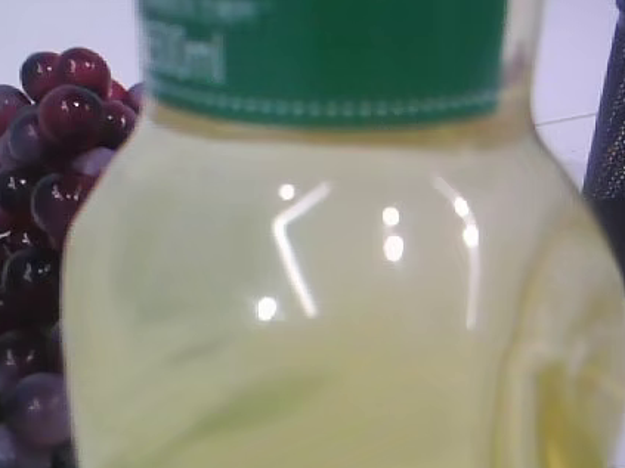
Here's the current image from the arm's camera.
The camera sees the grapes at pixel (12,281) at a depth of 8.0 inches.
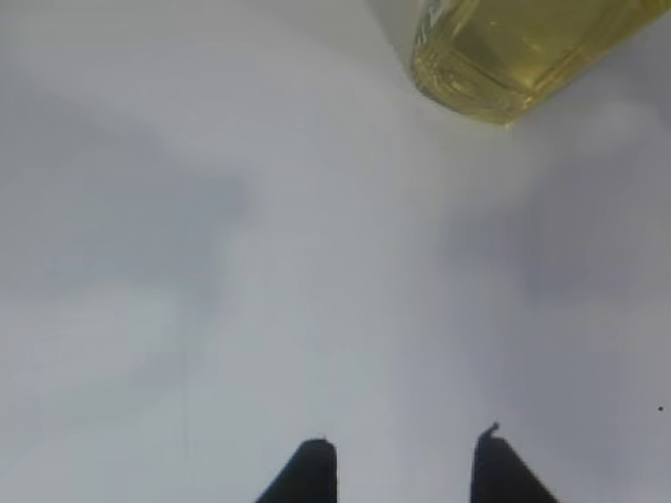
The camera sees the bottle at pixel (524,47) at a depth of 10.1 inches.
